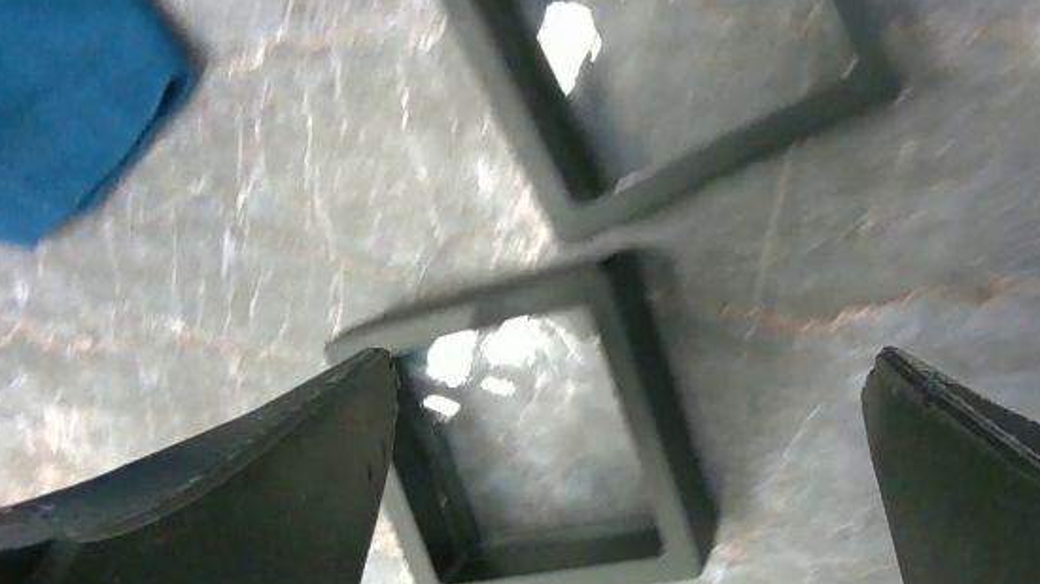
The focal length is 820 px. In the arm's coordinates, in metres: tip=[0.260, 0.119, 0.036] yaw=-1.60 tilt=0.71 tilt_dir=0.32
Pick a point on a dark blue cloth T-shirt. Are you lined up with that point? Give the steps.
Dark blue cloth T-shirt: pixel (14, 61)
Where the gripper would land if lowered straight down: (661, 326)
Offset right in the image ≈ -0.173 m
Offset up in the image ≈ 0.057 m
Image right, in the arm's axes = (cos(yaw), sin(yaw)) = (cos(-1.60), sin(-1.60)) = (-0.029, -1.000)
Image up, in the arm's axes = (-sin(yaw), cos(yaw)) = (1.000, -0.029)
Move = offset right · image right + offset up · image up = -0.173 · (-0.029, -1.000) + 0.057 · (1.000, -0.029) = (0.062, 0.171) m
New position = tip + move = (0.260, 0.119) + (0.062, 0.171) = (0.322, 0.290) m
Length of the move = √(0.062² + 0.171²) = 0.182 m
Lined up (within 0.02 m)? 0.182 ≥ 0.02, so no
